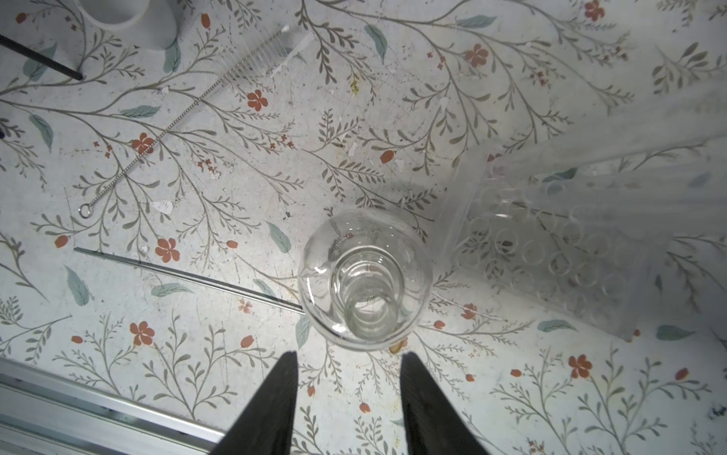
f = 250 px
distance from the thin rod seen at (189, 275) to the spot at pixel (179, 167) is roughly 3.0 in
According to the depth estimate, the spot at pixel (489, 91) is 7.4 in from the camera.
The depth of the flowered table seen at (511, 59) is 7.3 in.
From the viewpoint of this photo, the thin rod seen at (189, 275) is 7.6 in away.
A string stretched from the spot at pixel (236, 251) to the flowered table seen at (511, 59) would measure 9.6 in.
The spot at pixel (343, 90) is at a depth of 7.3 in.
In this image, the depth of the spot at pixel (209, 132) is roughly 7.4 in.
